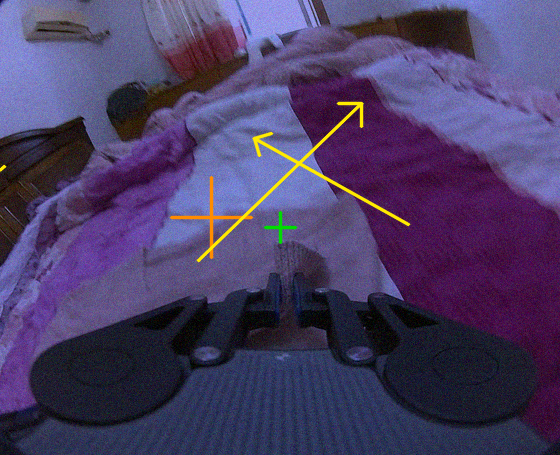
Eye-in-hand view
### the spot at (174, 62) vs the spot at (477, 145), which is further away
The spot at (174, 62)

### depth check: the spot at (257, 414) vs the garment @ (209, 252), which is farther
The garment @ (209, 252)

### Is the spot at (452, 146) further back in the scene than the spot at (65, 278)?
Nope

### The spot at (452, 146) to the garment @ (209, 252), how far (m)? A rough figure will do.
Approx. 0.32 meters

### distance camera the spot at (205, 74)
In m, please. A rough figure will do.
Approx. 1.93 meters

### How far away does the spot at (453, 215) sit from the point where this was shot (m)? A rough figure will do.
Approx. 0.20 meters

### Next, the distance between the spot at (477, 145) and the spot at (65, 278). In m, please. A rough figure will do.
Approx. 0.74 meters

